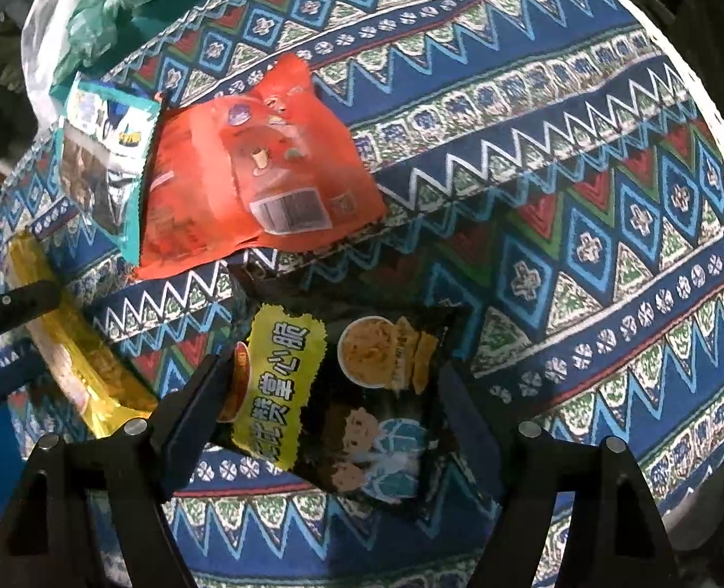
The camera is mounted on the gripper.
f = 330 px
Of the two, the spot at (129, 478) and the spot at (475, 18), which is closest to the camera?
The spot at (129, 478).
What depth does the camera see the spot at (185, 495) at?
Roughly 13.8 centimetres.
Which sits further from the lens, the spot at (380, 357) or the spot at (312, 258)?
The spot at (312, 258).
